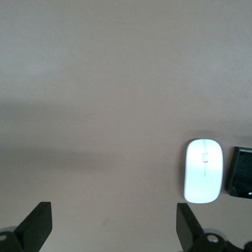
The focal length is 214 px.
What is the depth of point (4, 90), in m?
0.344
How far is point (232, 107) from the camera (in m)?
0.334
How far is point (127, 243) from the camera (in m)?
0.393
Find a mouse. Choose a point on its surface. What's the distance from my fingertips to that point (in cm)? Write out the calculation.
Where the fingertips would meet: at (114, 214), depth: about 16.4 cm
Mouse: at (204, 170), depth: about 33.3 cm
Ahead = object depth - fingertip depth = 33.3 - 16.4 = 16.9 cm
Right of the fingertips: about 13.0 cm
Down from the fingertips: about -0.5 cm
Total distance = sqrt(ahead^2 + right^2 + down^2) = sqrt(16.9^2 + 13.0^2 + (-0.5)^2) = 21.3 cm
